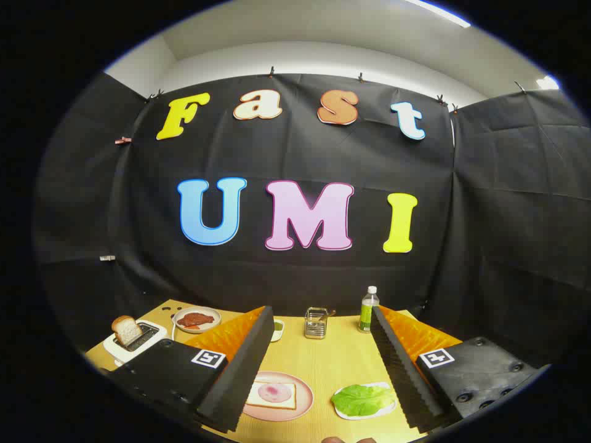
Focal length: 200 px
The picture puts the reddish patty located at column 196, row 319 at a depth of 26 inches.
From where the picture was taken, the small metal holder located at column 316, row 322 is about 24 inches away.
Of the surface at column 212, row 274 and the table located at column 327, row 360, the camera is farther from the surface at column 212, row 274.
Comparing the surface at column 341, row 361 and the surface at column 237, row 300, the more distant object is the surface at column 237, row 300.
From where the picture was taken, the surface at column 419, row 117 is about 35 inches away.
The picture puts the surface at column 410, row 132 at a depth of 35 inches.
The surface at column 486, row 230 lies at roughly 26 inches from the camera.
The distance between the camera and the surface at column 450, row 302 comes out to 30 inches.
